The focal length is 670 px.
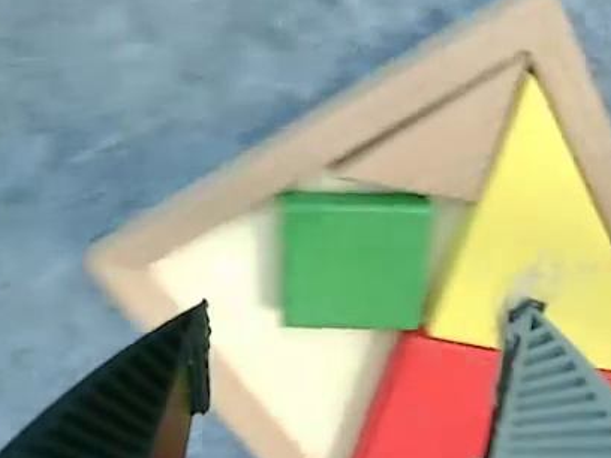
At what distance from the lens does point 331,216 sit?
6.11 inches

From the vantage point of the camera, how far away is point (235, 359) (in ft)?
0.600

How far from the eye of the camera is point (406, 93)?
14.4cm

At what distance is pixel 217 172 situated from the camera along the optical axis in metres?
0.157

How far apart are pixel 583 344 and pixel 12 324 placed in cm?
14.8

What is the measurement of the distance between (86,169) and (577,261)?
0.118 metres

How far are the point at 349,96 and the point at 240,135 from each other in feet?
0.091

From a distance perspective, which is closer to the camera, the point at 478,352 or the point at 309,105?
the point at 309,105

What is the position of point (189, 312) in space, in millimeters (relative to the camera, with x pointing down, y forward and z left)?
(15, 123, 21)

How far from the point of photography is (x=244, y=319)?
17.8 cm

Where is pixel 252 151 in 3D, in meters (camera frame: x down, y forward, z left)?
(-0.018, 0.153, 0.012)

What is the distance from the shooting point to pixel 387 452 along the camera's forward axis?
193mm

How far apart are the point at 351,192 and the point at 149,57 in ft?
0.179

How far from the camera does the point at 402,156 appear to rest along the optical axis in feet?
0.495

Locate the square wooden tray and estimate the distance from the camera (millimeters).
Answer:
(370, 113), 145 millimeters

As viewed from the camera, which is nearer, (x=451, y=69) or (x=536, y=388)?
(x=536, y=388)

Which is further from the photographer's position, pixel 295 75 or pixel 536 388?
pixel 295 75

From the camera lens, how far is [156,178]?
16.0 centimetres
